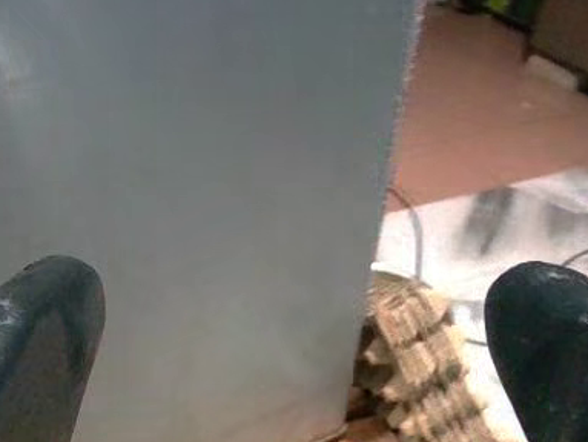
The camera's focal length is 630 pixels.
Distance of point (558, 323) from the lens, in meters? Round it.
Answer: Around 0.08m
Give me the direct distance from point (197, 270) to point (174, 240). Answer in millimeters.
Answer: Around 37mm
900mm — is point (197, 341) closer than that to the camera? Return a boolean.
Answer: True
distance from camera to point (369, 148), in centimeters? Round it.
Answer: Around 49cm
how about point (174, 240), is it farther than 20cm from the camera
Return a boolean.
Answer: True
